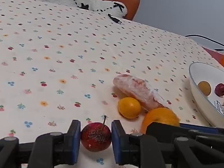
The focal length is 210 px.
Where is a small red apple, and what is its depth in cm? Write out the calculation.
Pixel: (95, 136)
Opposite edges: (95, 122), (95, 152)
Apparent size = 152 − 122 = 30 px
True size ≈ 2.2 cm
Distance = focal length × true size ÷ apparent size = 210 × 2.2 ÷ 30 = 15.4 cm
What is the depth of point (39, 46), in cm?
29.6
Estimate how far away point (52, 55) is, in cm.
28.7
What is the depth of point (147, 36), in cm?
51.1
